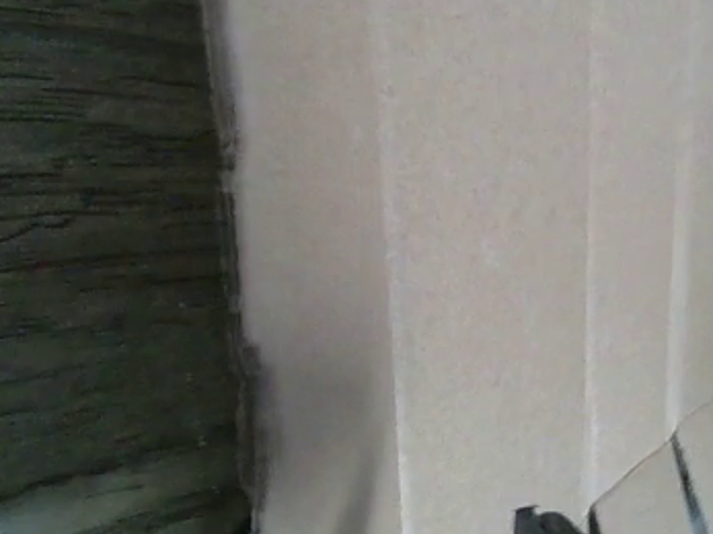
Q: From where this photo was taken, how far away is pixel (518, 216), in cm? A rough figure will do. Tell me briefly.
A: About 16 centimetres from the camera.
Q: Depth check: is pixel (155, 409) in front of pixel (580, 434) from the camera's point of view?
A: yep
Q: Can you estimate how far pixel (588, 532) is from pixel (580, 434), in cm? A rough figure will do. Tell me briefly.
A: Around 3 centimetres, point to point.
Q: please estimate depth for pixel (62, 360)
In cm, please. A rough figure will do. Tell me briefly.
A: Estimated at 11 centimetres.
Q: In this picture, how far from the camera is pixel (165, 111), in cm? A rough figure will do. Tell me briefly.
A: Its depth is about 11 centimetres.
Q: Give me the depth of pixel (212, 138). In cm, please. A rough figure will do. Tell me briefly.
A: That's 12 centimetres.
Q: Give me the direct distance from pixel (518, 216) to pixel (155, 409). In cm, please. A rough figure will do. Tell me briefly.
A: Looks like 8 centimetres.
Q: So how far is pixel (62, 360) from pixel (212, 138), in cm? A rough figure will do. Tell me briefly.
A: Just about 4 centimetres.
